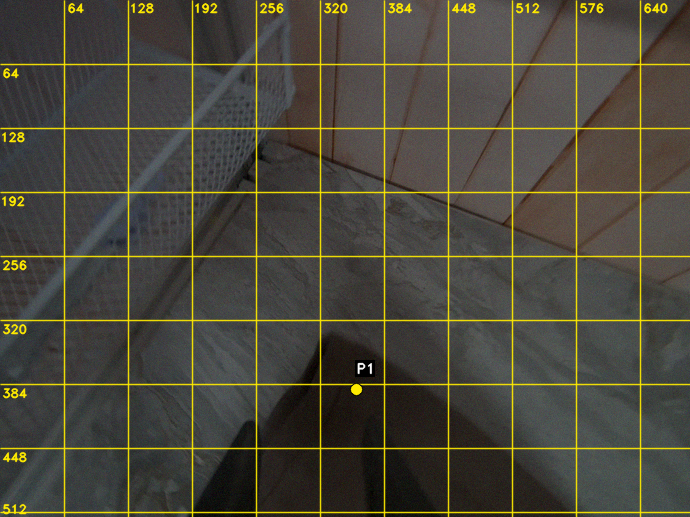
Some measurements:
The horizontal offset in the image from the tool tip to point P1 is 3.5 cm to the right.
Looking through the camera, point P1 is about 22.8 cm away.
